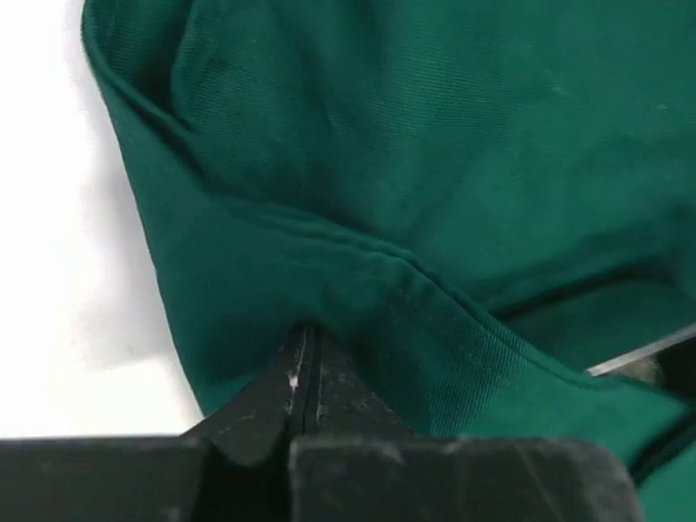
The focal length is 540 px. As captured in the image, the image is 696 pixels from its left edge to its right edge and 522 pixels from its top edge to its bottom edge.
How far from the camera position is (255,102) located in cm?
13.3

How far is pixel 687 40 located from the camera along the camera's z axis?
179 millimetres

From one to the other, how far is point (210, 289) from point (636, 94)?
0.490ft

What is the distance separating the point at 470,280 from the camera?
0.180 meters

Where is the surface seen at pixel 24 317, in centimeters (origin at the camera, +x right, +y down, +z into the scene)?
(-8.3, 1.4, 13.4)

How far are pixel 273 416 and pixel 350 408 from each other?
1.3 centimetres

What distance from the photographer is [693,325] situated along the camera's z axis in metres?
0.167

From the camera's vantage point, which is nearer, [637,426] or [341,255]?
[341,255]

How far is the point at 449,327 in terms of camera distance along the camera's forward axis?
14.5 centimetres

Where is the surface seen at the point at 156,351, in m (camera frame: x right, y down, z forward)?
(-0.055, 0.026, 0.152)

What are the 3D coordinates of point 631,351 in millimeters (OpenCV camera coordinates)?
(86, 28, 164)

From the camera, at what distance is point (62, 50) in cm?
11.6

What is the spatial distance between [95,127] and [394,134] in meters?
0.073

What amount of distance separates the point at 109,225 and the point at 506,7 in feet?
0.389

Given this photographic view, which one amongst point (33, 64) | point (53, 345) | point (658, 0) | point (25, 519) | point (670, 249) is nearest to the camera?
point (25, 519)

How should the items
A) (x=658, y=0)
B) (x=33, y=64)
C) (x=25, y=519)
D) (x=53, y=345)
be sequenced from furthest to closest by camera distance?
(x=658, y=0)
(x=53, y=345)
(x=33, y=64)
(x=25, y=519)

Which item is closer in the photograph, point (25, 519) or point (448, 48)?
point (25, 519)

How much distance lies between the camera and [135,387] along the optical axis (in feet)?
0.504

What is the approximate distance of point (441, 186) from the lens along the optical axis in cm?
16.1

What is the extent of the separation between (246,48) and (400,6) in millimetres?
38

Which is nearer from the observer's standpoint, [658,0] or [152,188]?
[152,188]

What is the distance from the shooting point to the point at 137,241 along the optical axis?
138 millimetres

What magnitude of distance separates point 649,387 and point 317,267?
11.8 cm
